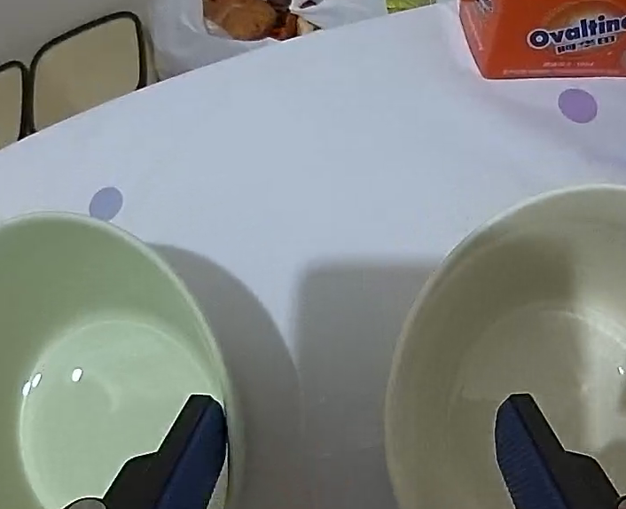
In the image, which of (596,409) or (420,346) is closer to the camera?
(420,346)

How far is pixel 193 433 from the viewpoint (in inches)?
3.88

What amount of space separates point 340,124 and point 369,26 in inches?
1.99

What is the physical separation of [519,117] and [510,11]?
0.05 m

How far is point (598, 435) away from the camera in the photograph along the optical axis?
158 mm

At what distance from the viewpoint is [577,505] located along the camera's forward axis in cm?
7.1

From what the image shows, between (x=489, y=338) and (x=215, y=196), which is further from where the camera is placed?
(x=215, y=196)

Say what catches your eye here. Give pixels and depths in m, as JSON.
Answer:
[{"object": "pale green bowl", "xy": [67, 351], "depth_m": 0.189}, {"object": "table", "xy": [360, 138], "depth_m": 0.202}, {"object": "cream ribbed bowl", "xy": [590, 395], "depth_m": 0.162}]

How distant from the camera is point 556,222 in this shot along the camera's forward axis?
13.6cm

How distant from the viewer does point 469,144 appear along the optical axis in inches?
7.74

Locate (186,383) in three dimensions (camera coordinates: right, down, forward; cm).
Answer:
(-4.4, 4.4, 18.3)

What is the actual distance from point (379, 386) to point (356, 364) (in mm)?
10

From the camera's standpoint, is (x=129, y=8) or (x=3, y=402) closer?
(x=3, y=402)

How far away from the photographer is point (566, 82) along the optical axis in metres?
0.20

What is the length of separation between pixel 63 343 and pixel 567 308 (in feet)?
0.58

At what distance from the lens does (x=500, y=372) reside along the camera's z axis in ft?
0.55

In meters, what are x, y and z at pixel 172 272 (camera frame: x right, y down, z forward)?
(-0.034, 0.004, 0.130)

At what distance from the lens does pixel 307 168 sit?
201 millimetres
